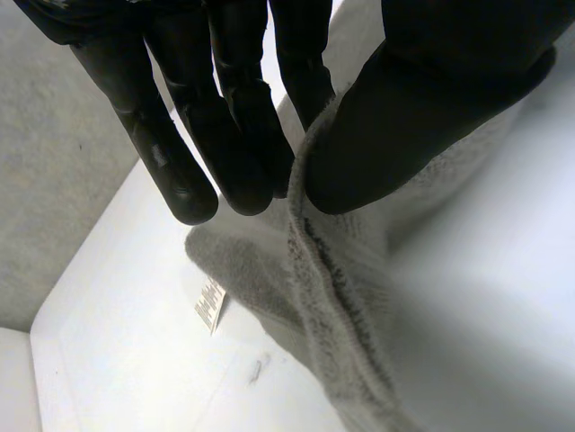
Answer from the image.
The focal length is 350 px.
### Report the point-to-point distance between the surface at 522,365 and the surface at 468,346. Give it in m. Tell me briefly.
Close to 0.026m.

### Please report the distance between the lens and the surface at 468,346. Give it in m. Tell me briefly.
It's about 0.201m away.

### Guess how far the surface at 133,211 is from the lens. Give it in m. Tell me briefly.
The depth is 0.624m.

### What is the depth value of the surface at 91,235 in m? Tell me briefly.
Approximately 0.696m.

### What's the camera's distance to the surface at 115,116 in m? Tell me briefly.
Around 0.681m.

